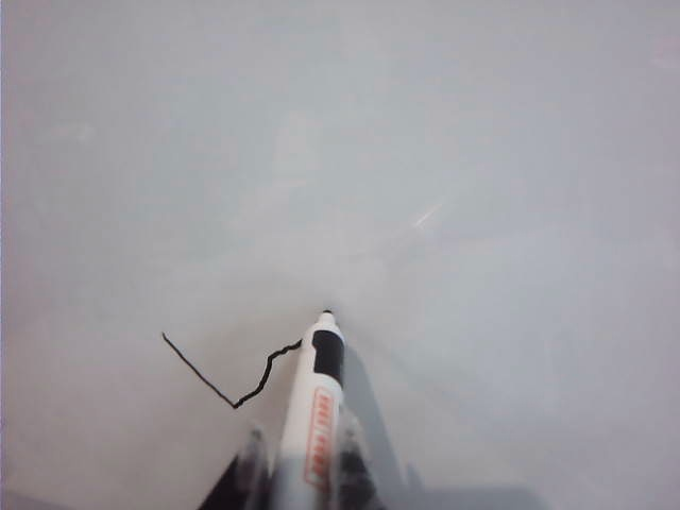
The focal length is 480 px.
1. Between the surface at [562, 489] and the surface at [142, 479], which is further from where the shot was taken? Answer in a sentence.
It would be the surface at [142, 479].
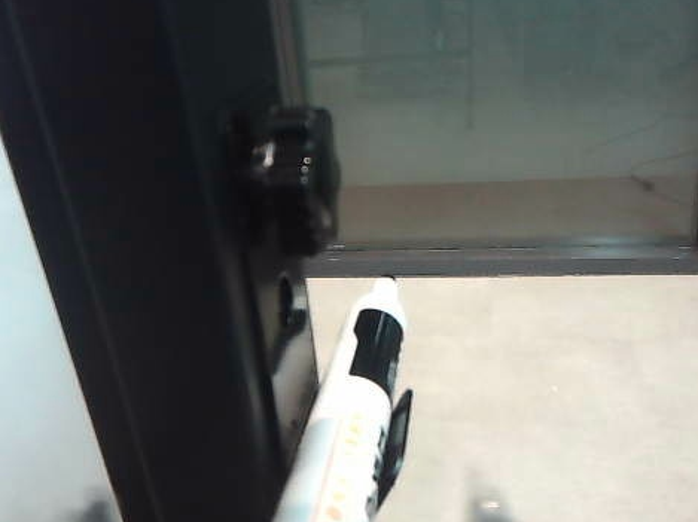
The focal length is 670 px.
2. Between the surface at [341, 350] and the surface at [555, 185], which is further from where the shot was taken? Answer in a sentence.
It would be the surface at [555, 185].
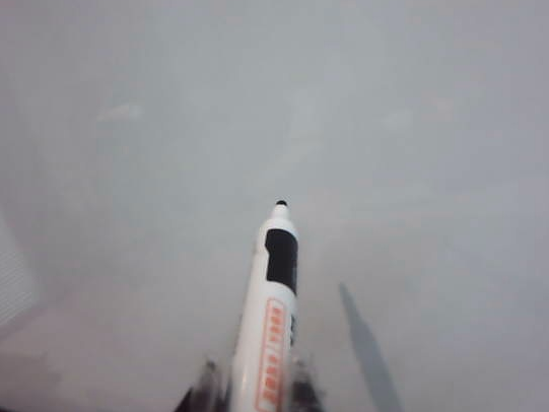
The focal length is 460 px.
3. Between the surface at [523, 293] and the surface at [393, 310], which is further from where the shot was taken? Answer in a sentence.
It would be the surface at [393, 310].
